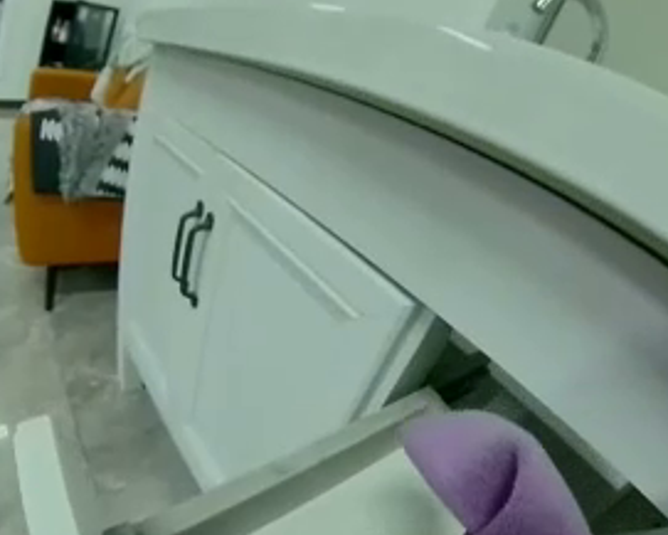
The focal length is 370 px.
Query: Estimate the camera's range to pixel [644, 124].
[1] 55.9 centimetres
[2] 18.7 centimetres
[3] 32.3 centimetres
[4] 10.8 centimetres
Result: [4] 10.8 centimetres
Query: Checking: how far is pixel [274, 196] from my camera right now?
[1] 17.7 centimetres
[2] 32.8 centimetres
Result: [2] 32.8 centimetres
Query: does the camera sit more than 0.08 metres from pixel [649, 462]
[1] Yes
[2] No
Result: [1] Yes
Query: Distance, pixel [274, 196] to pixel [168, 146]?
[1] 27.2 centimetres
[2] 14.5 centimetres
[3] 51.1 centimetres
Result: [1] 27.2 centimetres
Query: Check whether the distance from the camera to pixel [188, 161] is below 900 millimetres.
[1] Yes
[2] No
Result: [1] Yes
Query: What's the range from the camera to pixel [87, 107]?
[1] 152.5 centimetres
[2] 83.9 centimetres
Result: [2] 83.9 centimetres
